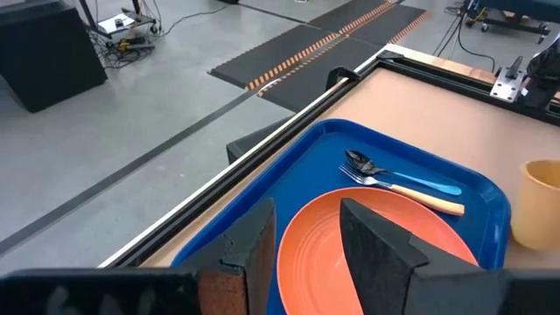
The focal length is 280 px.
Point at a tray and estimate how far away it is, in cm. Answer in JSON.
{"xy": [302, 175], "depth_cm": 52.6}
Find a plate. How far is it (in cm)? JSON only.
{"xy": [316, 285], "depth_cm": 37.1}
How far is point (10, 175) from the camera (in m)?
1.84
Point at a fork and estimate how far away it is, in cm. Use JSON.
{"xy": [444, 206], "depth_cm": 45.8}
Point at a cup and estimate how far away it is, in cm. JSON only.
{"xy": [535, 215], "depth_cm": 39.3}
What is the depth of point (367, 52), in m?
2.93
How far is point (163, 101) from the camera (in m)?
2.39
